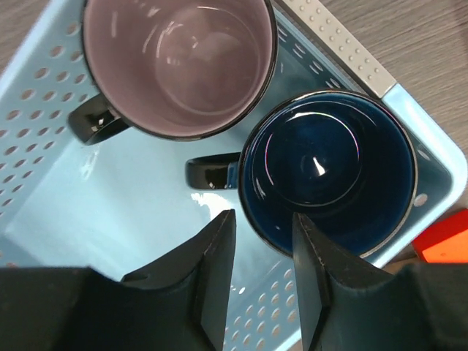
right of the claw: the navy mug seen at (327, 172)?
yes
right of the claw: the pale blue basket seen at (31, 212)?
no
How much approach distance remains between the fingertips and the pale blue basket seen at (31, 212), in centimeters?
6.3 cm
